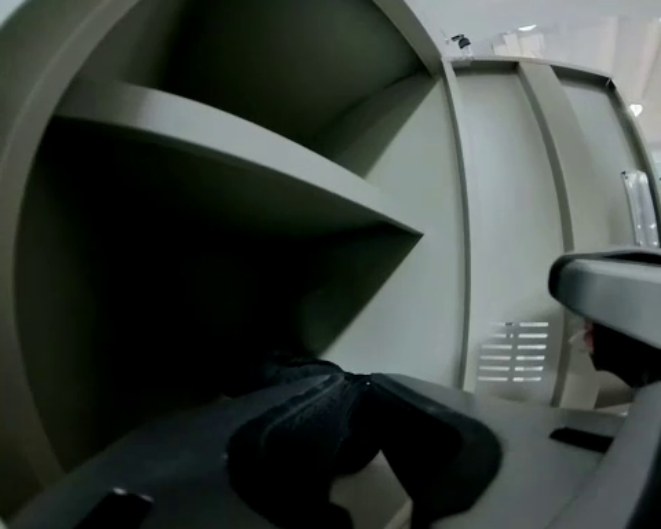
Give me the depth of point (400, 141). Use cm. A rough figure will do.
=> 25 centimeters
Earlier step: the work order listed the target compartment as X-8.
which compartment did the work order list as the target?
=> The work order listed compartment X-8.
which one closer to camera, point (438, 339) or point (386, 244)?
=> point (438, 339)
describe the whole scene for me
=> The camera looks into an open grey compartment split by a shelf, and the lower part is very dark. Black gripper jaws stick up at the bottom, and grey doors stand to the right. Part of some grey and black equipment shows at the right edge, with a bright ceiling behind.
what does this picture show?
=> A wide-angle wrist view into an open grey cabinet with a shelf, with dark gripper jaws in front and closed doors to the right.
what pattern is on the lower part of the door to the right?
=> rows of horizontal vent slots
Would you say the grey metal locker at (389, 303) or point (489, 211) is farther from the camera?
=> the grey metal locker at (389, 303)
